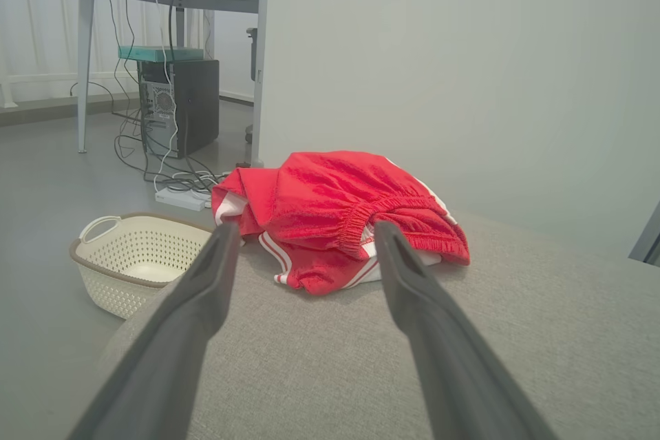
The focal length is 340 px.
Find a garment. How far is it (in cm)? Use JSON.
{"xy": [340, 215], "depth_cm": 29.3}
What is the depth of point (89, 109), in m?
2.097
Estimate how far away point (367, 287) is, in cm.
32.5
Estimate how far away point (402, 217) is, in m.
0.321
